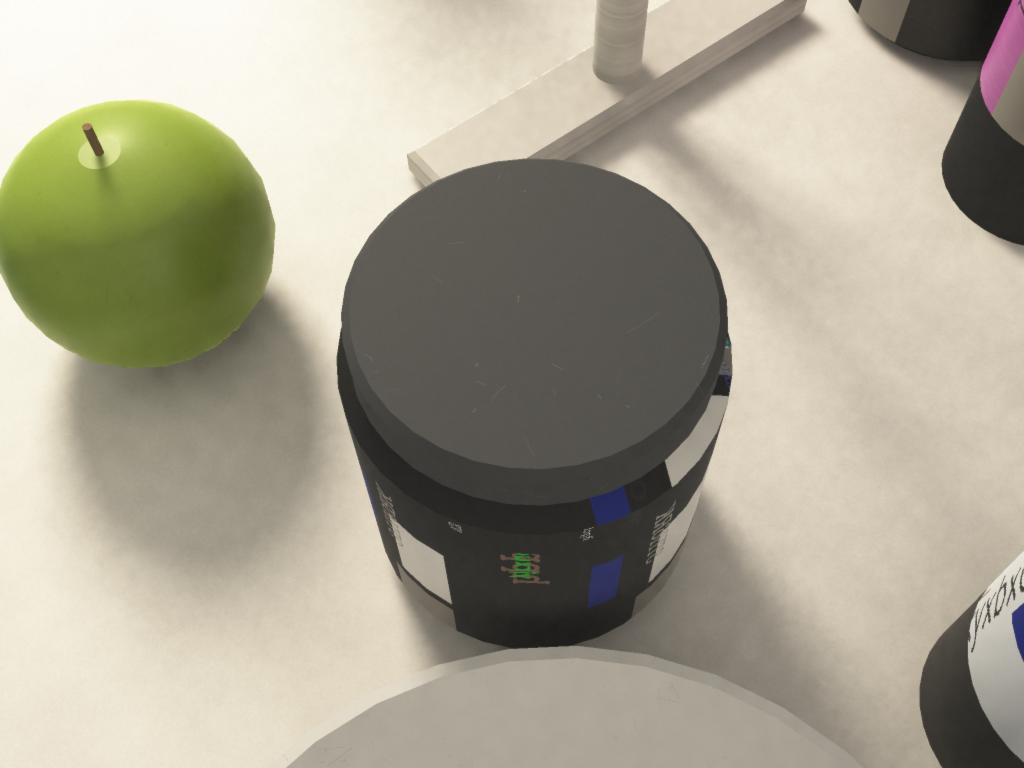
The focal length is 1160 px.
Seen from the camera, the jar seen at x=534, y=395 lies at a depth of 23.6 cm.
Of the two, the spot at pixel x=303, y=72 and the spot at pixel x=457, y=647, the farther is the spot at pixel x=303, y=72.
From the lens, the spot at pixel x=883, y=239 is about 38.4 cm away.
